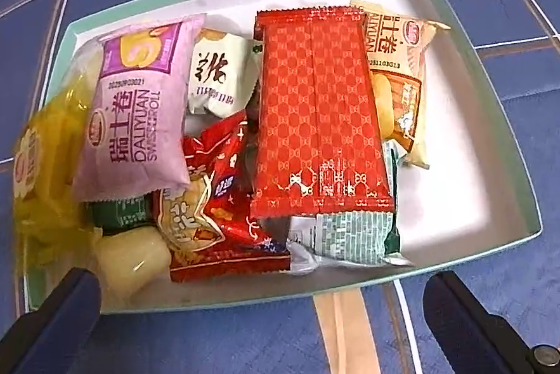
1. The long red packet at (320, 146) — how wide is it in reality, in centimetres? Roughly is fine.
Roughly 5 centimetres.
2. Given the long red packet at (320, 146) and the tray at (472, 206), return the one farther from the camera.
The tray.
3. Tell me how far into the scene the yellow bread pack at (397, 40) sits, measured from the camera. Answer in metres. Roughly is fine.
Roughly 0.20 metres.
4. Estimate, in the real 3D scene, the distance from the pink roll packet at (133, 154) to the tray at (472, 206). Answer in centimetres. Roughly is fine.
Roughly 18 centimetres.
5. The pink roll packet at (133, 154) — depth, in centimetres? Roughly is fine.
Roughly 17 centimetres.
